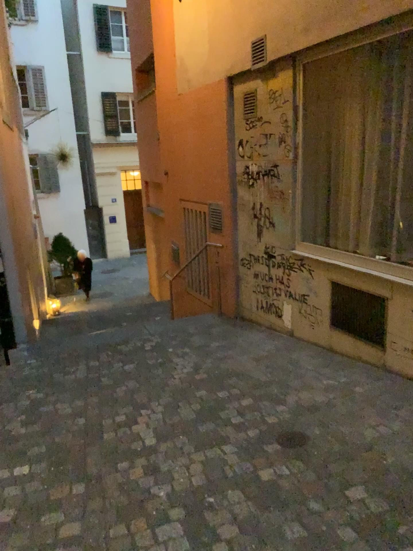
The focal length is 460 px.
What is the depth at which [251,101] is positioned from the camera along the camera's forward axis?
14.5 feet

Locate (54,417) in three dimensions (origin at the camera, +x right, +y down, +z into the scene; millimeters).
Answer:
(-1025, 1000, 3096)

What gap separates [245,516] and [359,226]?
2513 millimetres

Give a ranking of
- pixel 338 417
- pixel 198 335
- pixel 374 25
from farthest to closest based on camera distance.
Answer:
pixel 198 335 > pixel 374 25 > pixel 338 417

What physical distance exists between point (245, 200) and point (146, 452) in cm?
293

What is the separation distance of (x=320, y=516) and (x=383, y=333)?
66.4 inches

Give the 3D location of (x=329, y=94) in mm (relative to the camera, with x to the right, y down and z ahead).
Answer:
(1029, -1455, 3820)

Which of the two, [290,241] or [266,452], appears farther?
[290,241]

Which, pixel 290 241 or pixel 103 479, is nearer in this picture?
pixel 103 479

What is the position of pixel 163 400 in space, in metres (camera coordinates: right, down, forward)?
(-0.30, 0.92, 3.24)

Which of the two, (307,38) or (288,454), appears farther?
(307,38)

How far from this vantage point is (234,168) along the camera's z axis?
489 centimetres

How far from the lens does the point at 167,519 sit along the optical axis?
2.01 m

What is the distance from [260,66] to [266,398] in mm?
2894

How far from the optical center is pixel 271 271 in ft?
14.9

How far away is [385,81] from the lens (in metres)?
3.32

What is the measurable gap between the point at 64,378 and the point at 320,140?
2.98 metres

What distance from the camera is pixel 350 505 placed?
6.45 feet

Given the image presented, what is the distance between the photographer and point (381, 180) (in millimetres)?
3496

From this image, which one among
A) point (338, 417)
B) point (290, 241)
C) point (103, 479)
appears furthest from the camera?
point (290, 241)

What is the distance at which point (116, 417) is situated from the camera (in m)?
3.03

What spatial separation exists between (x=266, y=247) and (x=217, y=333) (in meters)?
1.03

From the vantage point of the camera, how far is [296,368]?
3.59 m
